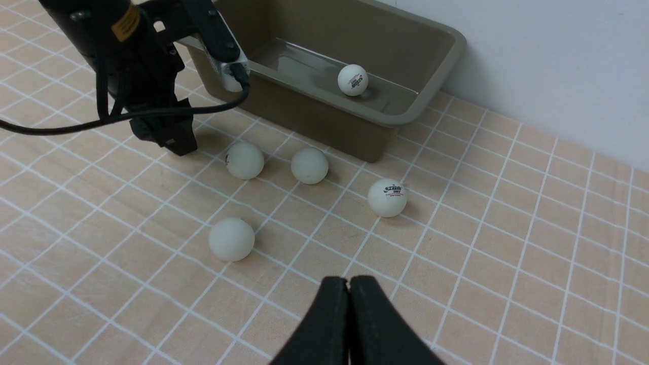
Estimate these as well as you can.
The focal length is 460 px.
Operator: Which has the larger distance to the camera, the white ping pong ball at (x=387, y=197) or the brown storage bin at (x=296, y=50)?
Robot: The brown storage bin.
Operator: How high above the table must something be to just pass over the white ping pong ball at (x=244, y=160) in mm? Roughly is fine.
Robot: 36 millimeters.
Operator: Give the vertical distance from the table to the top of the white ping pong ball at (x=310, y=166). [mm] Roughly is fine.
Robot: 36 millimeters.
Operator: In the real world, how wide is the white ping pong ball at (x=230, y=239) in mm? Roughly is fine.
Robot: 39 millimeters.
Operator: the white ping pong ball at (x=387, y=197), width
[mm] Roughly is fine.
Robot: 38 millimeters.
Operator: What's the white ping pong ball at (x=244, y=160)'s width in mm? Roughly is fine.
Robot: 39 millimeters.
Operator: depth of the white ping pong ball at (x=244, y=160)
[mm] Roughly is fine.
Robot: 470 millimeters.
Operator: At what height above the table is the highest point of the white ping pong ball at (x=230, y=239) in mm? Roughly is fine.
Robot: 36 millimeters.
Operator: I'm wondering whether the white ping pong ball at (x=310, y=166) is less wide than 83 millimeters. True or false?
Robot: True.
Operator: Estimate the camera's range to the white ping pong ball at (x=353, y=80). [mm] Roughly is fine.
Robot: 587 millimeters.
